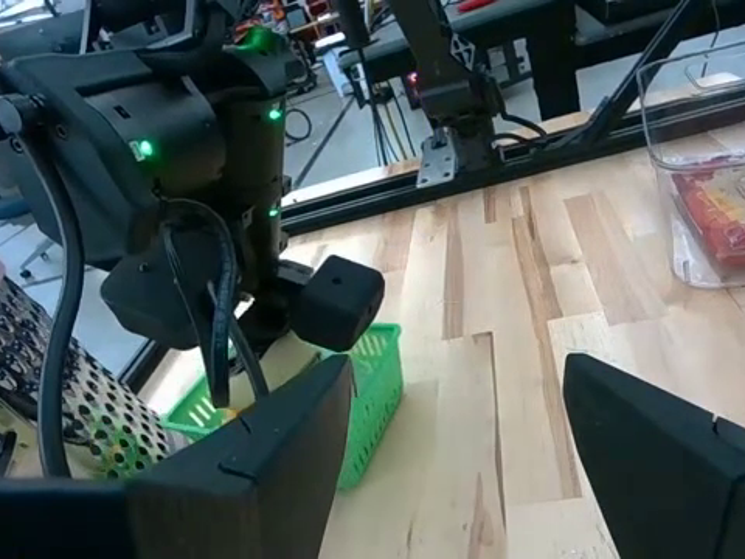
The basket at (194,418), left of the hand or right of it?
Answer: Left.
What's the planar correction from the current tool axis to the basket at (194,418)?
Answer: Left: 171 mm, down: 161 mm.
